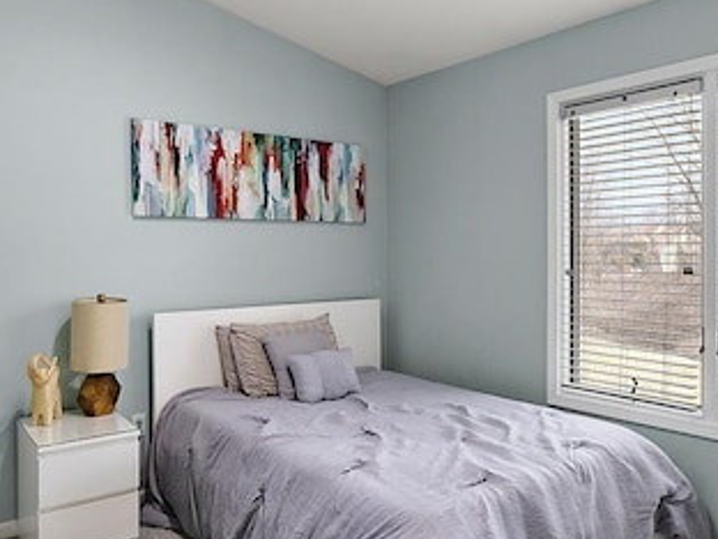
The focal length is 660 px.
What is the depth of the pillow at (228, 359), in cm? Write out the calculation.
Edges: (223, 325), (231, 392)
Real size ~ 35.8 cm
Apparent size = sqrt((231 - 223)**2 + (392 - 325)**2) = 67 px
Distance = focal length * real size / apparent size = 660 * 35.8 / 67 = 352.7 cm
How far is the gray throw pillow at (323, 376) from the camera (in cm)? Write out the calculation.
Edges: (292, 380), (356, 369)
Real size ~ 32.9 cm
Apparent size = sqrt((356 - 292)**2 + (380 - 369)**2) = 65 px
Distance = focal length * real size / apparent size = 660 * 32.9 / 65 = 334.1 cm
